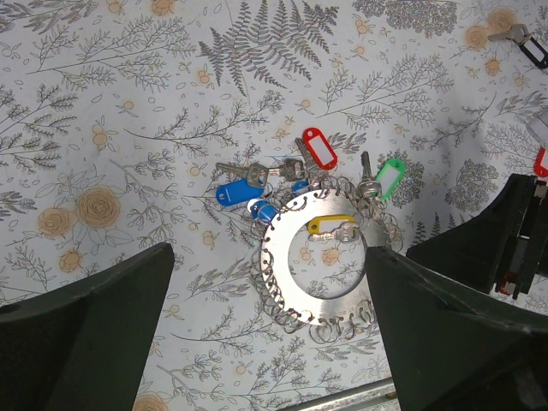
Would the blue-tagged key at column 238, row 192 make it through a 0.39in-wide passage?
no
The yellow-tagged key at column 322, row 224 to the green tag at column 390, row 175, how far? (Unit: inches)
~3.7in
